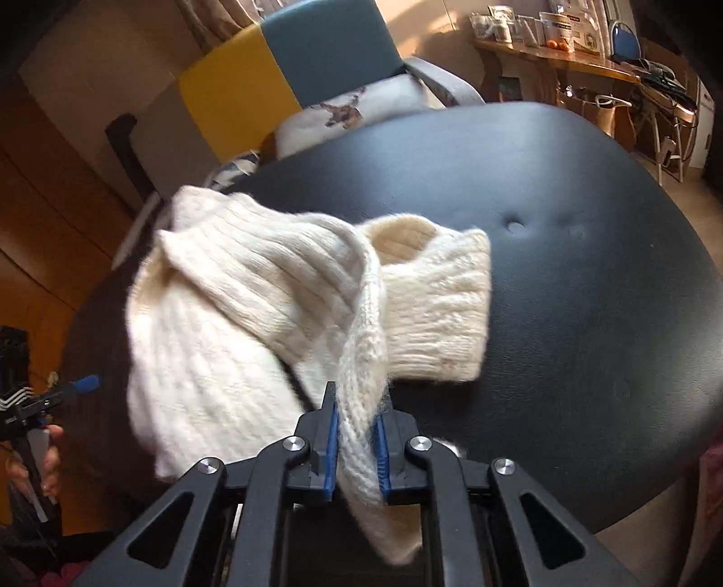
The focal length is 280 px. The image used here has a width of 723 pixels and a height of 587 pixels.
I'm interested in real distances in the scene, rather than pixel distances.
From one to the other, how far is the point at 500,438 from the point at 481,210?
19.8 centimetres

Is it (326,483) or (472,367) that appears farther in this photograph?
(472,367)

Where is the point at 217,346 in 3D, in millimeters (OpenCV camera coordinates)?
(-103, 23, 189)

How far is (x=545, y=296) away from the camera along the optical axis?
0.567 ft

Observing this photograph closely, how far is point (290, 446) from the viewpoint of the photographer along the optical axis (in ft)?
0.263

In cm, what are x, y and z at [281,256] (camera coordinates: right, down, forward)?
(-5.7, -4.7, 20.8)

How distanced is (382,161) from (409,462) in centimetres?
35.0

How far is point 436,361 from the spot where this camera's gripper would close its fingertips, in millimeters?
48

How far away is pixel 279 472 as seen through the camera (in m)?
0.068

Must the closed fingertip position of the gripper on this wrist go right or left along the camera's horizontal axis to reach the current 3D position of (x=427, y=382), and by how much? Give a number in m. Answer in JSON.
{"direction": "right", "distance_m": 0.047}

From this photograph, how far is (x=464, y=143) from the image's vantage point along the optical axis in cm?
29.1

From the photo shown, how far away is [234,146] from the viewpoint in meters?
0.840

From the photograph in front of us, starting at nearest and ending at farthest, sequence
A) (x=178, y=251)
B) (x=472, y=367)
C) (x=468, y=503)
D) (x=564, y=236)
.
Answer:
(x=468, y=503), (x=472, y=367), (x=564, y=236), (x=178, y=251)

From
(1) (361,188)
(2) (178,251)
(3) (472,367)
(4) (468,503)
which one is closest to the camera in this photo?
(4) (468,503)

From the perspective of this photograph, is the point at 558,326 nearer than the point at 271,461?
No

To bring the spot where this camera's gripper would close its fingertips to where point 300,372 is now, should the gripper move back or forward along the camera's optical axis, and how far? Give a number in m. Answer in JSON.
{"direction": "forward", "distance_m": 0.057}

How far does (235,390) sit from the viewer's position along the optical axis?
0.544 feet

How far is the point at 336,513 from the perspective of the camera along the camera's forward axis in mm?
154

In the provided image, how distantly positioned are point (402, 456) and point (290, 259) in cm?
16.5

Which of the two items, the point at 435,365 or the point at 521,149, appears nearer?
the point at 435,365

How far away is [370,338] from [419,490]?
0.070 metres

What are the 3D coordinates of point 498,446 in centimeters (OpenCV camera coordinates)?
(8.8, 8.0, 14.1)

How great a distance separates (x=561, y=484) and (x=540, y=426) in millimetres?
44

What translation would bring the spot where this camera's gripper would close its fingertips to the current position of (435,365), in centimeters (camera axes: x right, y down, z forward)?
(4.3, -0.9, 1.8)

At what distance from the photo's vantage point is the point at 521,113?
29.5cm

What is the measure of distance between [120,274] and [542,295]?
0.885m

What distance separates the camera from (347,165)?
0.346 meters
